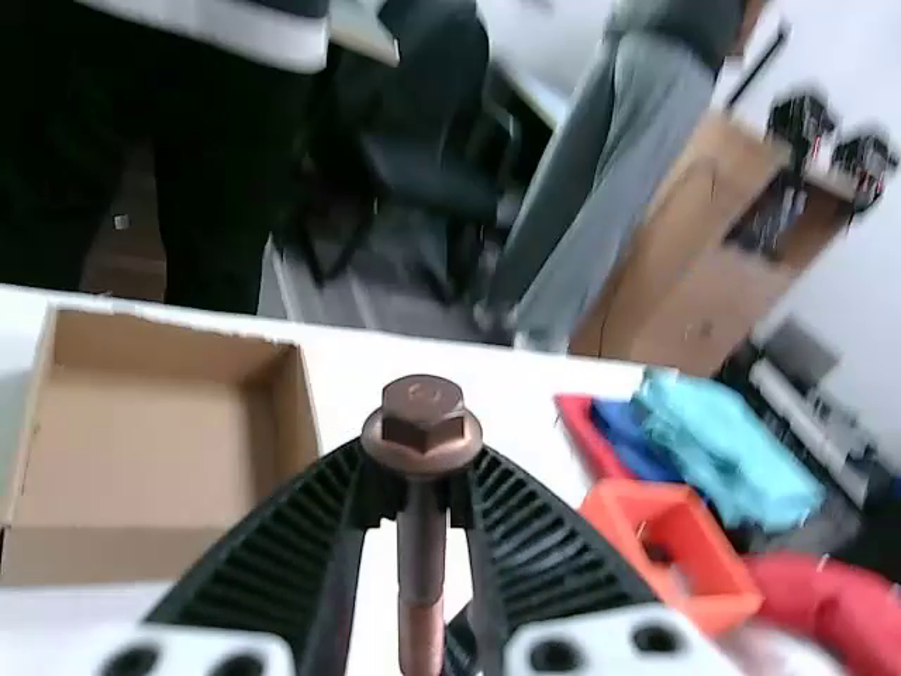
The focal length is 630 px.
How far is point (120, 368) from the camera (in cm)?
40.7
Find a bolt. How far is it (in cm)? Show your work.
Location: (420, 414)
Endpoints: (382, 414), (463, 414)
Span in the image = 463 - 382 = 81 px
Real span ≈ 1.5 cm
Depth = focal length · real span / span in the image = 630 · 1.5 / 81 = 11.7 cm
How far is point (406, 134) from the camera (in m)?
1.814
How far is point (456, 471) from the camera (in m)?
0.116
